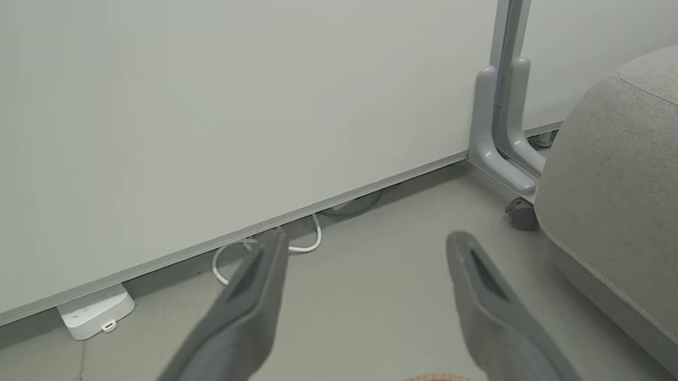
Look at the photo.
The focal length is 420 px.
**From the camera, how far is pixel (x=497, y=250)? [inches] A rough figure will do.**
27 in

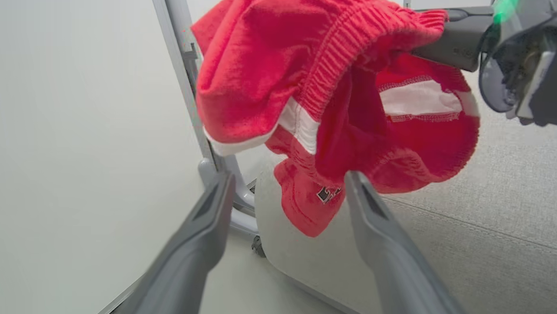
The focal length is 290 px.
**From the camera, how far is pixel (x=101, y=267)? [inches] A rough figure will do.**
23 in

